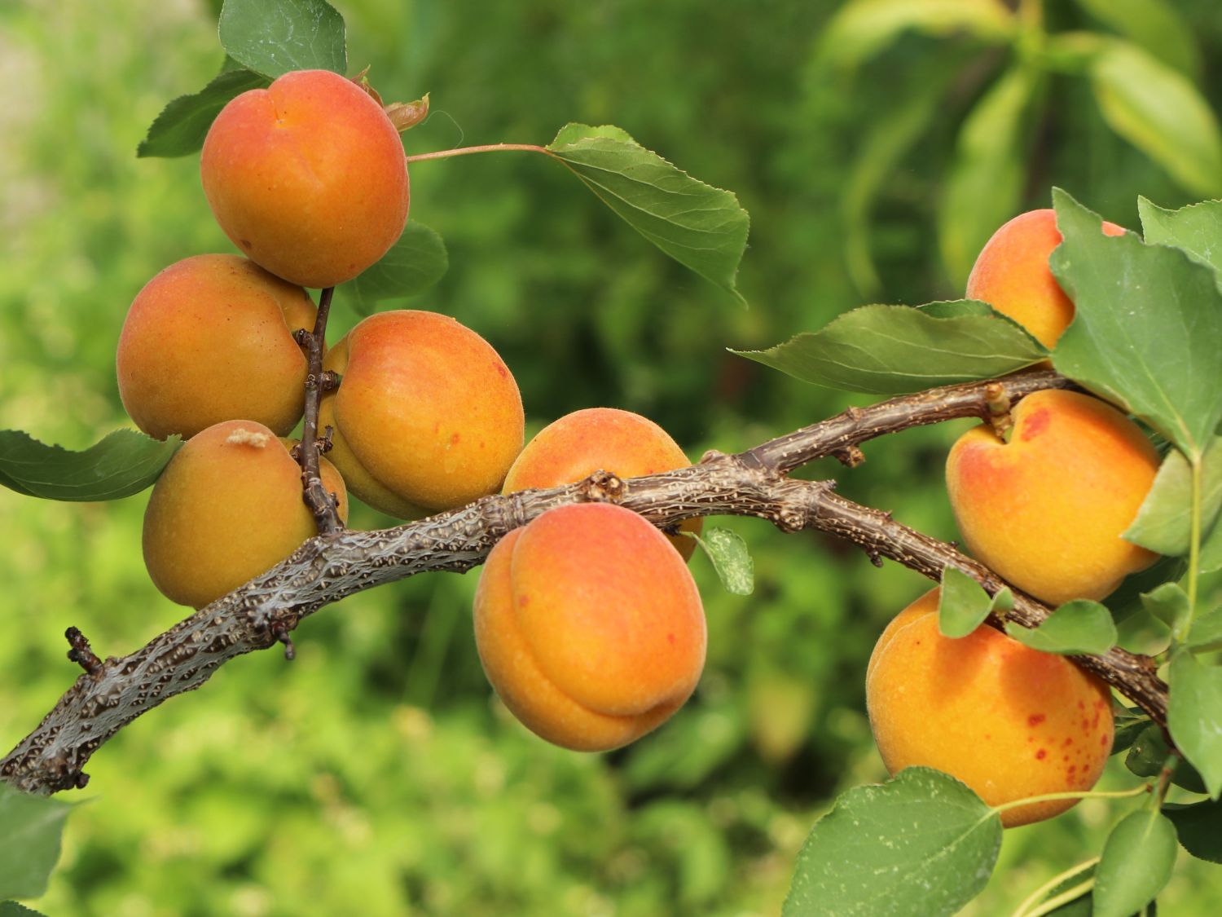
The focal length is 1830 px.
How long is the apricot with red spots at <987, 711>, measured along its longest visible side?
About 2.0 inches.
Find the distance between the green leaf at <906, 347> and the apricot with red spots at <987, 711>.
About 2.9 inches.
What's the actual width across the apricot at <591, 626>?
About 1.8 inches.
